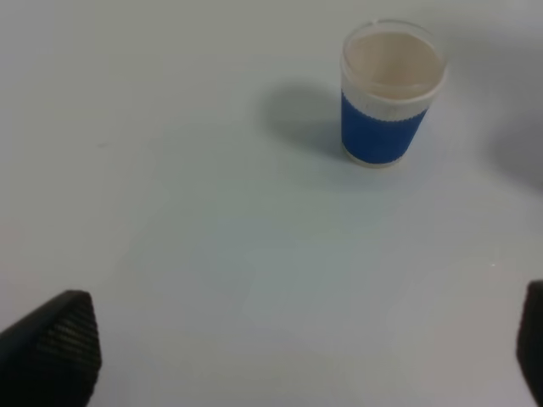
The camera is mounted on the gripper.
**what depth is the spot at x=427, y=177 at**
40.8 cm

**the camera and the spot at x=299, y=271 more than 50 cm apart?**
No

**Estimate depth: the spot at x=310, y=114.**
44.4 cm

